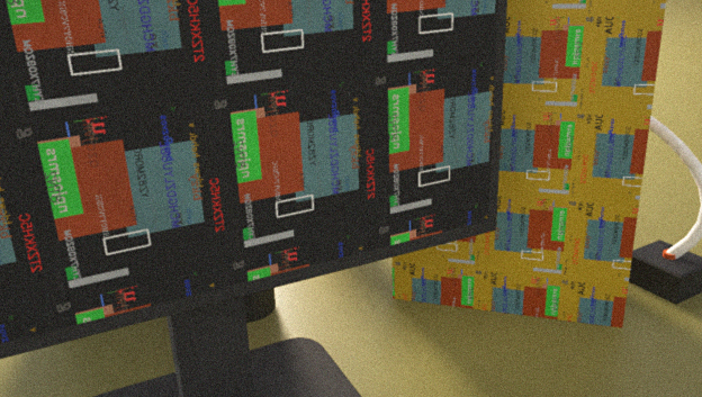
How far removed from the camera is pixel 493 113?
54.2 centimetres

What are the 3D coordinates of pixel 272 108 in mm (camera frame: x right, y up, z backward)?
(-53, 61, -458)

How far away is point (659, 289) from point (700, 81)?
1.043 m

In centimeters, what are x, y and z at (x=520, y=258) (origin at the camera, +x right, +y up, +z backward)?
(16.3, -5.7, -65.3)

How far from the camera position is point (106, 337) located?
2.181ft

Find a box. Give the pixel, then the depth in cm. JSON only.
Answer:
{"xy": [559, 161], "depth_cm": 60.7}

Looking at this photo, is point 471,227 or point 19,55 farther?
point 471,227

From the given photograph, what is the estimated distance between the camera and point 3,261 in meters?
0.414

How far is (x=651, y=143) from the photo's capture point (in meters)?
1.155

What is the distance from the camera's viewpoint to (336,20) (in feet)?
1.500

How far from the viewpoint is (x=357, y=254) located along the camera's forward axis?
0.530 m

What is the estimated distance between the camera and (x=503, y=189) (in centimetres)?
63.2

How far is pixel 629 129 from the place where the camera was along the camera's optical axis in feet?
1.899

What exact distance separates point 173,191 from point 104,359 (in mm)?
267

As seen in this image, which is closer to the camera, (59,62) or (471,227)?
(59,62)

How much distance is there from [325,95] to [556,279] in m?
0.317

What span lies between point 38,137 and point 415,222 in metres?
0.284
